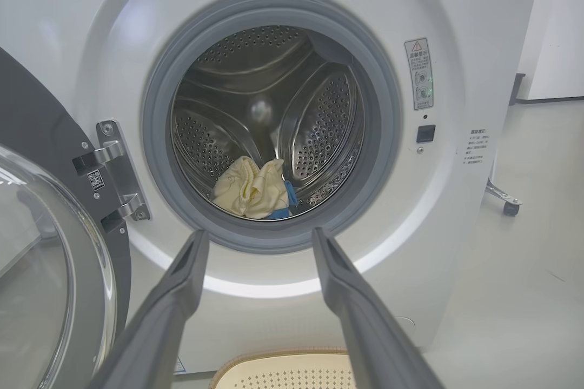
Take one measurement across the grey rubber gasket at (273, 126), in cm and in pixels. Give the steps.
Physical size ≈ 32.5 cm
Endpoints: (141, 126), (400, 126)
Size in the image = 400 - 141 = 259 px
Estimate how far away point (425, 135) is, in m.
0.328
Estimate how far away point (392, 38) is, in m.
0.284
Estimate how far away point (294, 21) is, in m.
0.276
